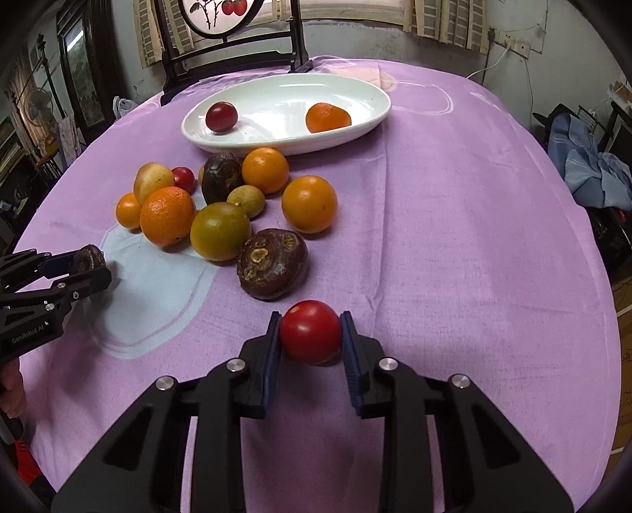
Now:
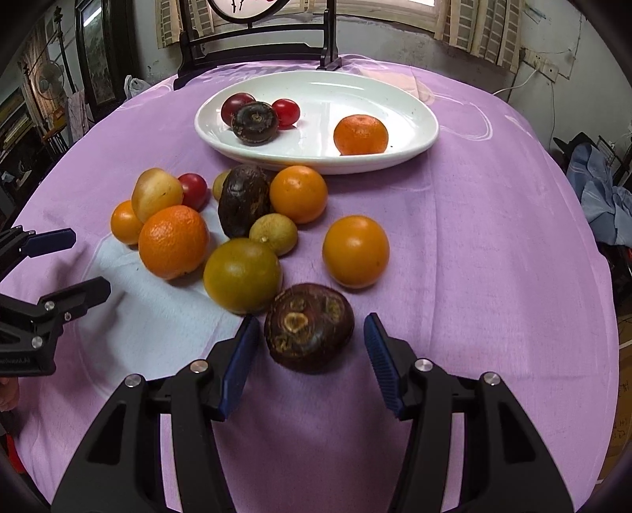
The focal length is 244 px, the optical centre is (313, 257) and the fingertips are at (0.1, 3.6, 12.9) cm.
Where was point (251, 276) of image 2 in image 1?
[224, 224]
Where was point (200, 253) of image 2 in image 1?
[188, 220]
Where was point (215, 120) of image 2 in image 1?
[198, 125]
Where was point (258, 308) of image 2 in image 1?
[232, 255]
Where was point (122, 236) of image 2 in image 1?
[126, 221]
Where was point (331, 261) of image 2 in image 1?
[288, 212]
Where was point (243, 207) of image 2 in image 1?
[220, 181]
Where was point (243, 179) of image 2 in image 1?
[219, 161]
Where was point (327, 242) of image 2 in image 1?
[284, 198]
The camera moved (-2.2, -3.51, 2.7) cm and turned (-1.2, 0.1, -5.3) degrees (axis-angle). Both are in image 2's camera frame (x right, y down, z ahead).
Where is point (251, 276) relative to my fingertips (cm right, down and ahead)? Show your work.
In image 1: (224, 224)
Lens distortion: small
With the camera's turn undone = (224, 224) rotated by (1.2, -0.1, 5.3) degrees = (227, 211)
Disparity in y = 211 - 276 = -65 px
Pixels from centre = 211 - 257 = -46 px
Depth = (focal length * move down - pixels from centre * move ahead) / disparity = (244 * (-3.51) - (-46) * 2.7) / (-65) = (-856.44 - (-124.2)) / (-65) = -732.24 / (-65) = 11.3 cm
Right of the camera = (x - centre x) * depth / focal length = (251 - 313) * 11.3 / 244 = -2.9 cm
Down from the camera = (y - centre y) * depth / focal length = (276 - 257) * 11.3 / 244 = 0.9 cm
Offset = (right, down, depth) - fingertips = (-2.9, 0.9, 11.3) - (0.1, 3.6, 12.9) = (-3.0, -2.7, -1.6) cm
Would closing now pinch that exact spot? no
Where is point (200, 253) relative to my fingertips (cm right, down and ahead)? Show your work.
In image 1: (188, 220)
Lens distortion: too large to triangulate
Estimated depth ≈ 12.5 cm
Right of the camera ≈ -6.2 cm
Down from the camera ≈ -0.3 cm
Offset = (right, down, depth) - fingertips = (-6.2, -0.3, 12.5) - (0.1, 3.6, 12.9) = (-6.3, -3.9, -0.4) cm
Would closing now pinch that exact spot? no
